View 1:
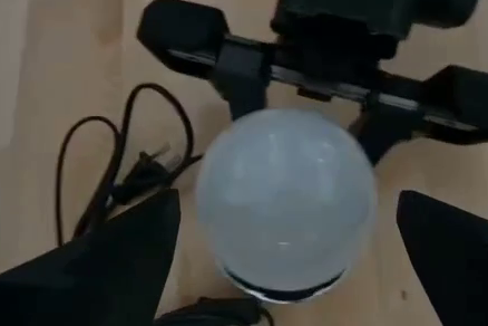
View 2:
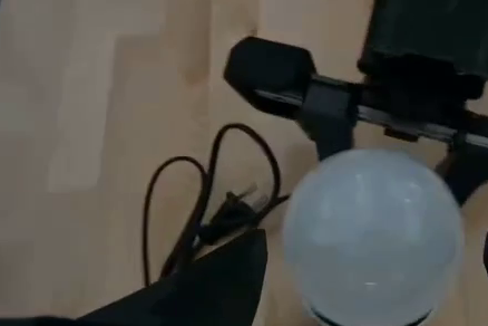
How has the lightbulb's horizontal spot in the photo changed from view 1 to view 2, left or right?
Right
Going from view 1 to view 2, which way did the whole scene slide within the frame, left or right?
Right
